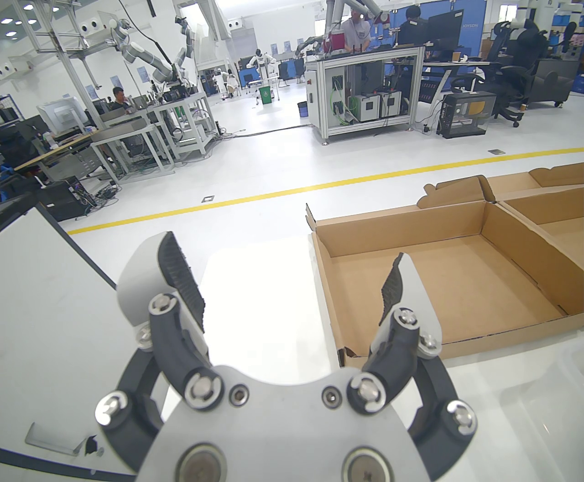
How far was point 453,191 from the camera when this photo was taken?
45.9 cm

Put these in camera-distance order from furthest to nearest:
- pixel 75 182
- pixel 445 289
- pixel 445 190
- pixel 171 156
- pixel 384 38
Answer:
pixel 171 156
pixel 384 38
pixel 75 182
pixel 445 190
pixel 445 289

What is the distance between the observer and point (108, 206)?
8.564ft

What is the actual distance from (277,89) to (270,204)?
21.040ft

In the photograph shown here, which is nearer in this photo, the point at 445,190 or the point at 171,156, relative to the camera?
the point at 445,190

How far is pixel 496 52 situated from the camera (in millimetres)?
2419

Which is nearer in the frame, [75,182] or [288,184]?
[288,184]

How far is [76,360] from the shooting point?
1.358 feet

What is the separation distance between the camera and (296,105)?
5.147 m

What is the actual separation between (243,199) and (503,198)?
197.0cm

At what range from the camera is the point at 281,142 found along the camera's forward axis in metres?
3.281

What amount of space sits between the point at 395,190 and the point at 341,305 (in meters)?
1.817

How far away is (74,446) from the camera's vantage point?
0.359 metres

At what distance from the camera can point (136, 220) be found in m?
2.197

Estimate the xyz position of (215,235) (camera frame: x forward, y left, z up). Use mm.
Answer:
(1779, 559, 64)

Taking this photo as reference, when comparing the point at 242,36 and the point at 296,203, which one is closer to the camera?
the point at 296,203

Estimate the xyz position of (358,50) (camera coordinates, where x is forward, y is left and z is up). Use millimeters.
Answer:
(2610, -938, 2415)

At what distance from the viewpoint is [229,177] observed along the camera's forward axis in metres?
2.599

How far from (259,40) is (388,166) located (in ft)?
19.292

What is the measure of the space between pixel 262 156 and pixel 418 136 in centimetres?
195.5

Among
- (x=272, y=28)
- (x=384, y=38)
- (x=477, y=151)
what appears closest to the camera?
(x=477, y=151)

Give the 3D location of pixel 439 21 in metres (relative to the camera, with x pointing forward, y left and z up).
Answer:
(2.042, -1.644, 2.339)

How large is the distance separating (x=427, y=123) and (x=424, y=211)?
3164 mm
